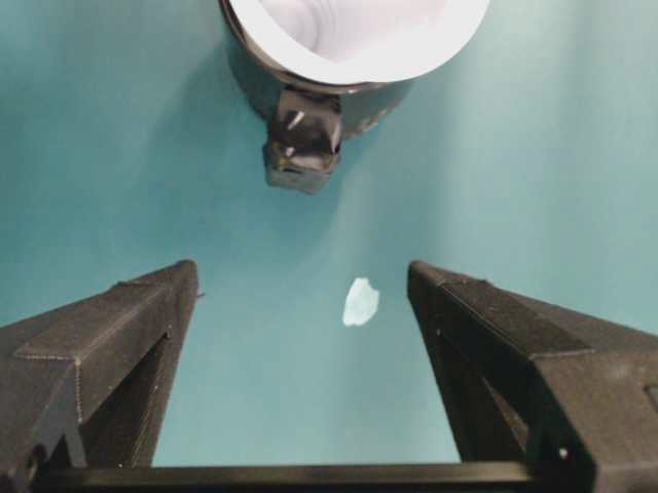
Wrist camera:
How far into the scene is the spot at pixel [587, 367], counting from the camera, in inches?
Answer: 3.7
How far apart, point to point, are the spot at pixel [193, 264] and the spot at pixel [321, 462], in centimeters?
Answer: 11.7
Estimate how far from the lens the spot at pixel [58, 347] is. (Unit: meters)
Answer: 0.099
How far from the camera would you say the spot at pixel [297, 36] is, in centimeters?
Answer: 25.1
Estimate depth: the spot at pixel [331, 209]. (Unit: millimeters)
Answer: 255
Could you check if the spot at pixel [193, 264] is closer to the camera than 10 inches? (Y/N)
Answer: Y
